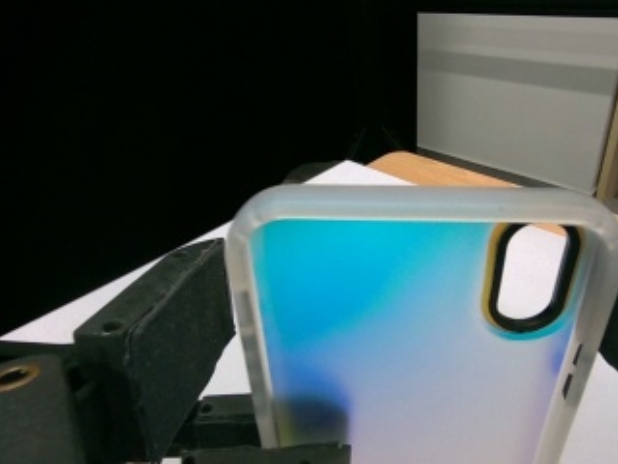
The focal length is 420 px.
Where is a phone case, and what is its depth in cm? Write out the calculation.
Location: (396, 372)
Endpoints: (238, 324), (603, 324)
Apparent span = 603 - 238 = 365 px
Real span ~ 7.1 cm
Distance = focal length * real span / apparent span = 420 * 7.1 / 365 = 8.2 cm
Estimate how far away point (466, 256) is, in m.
0.078
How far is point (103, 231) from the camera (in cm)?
107.0
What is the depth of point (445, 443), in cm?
9.9
